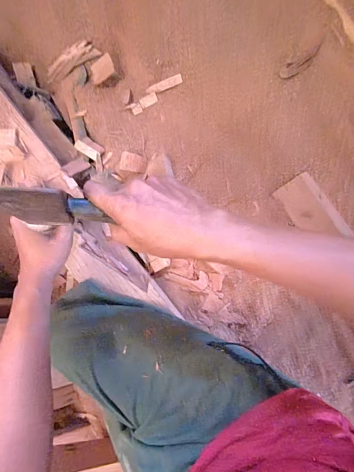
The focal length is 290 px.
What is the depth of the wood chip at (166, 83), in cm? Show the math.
Edge pixels: (145, 92), (181, 77)
Real span ≈ 9.2 cm
Span in pixels = √((181 - 145)² + (92 - 77)²) = 39 px
Depth = focal length · real span / span in pixels = 290 · 9.2 / 39 = 68.4 cm
